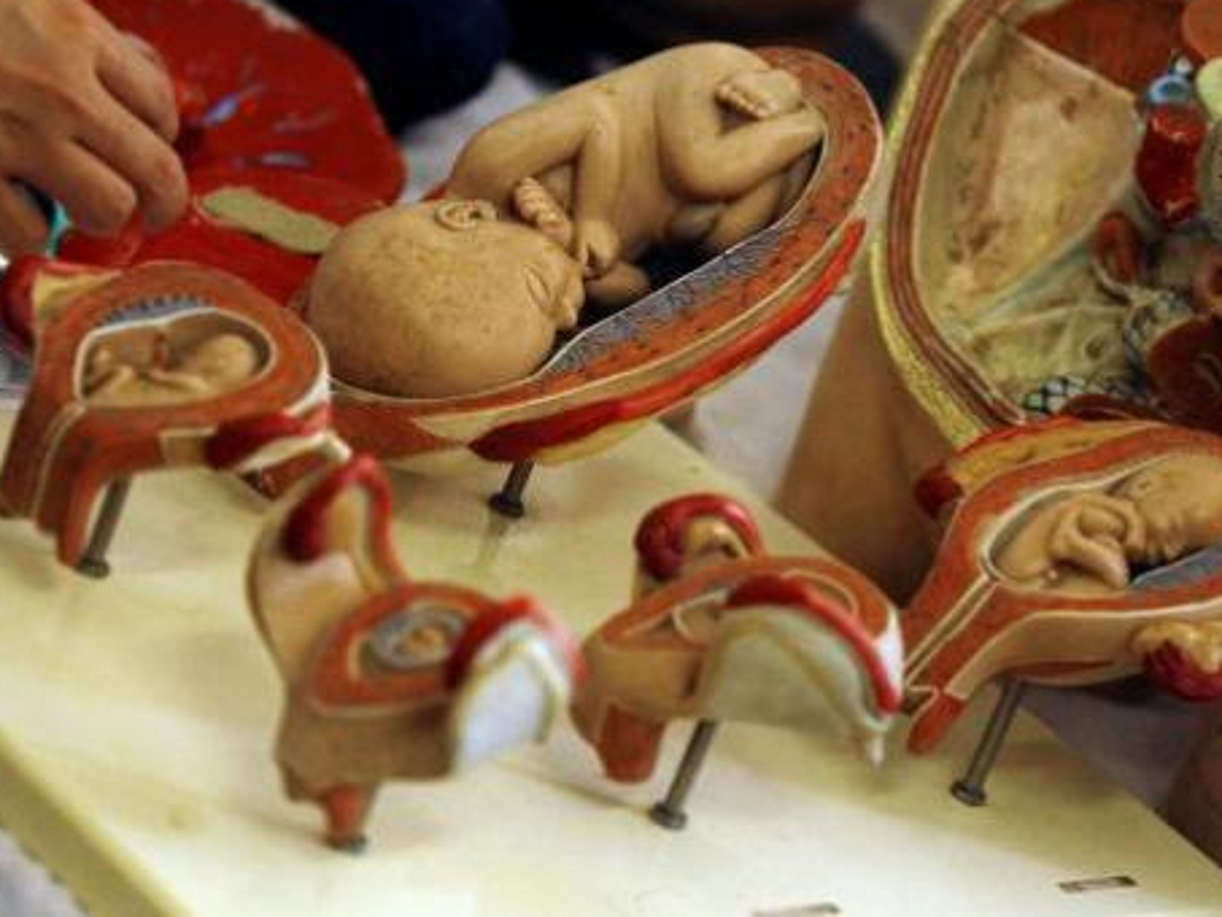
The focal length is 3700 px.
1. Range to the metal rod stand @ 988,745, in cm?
125cm
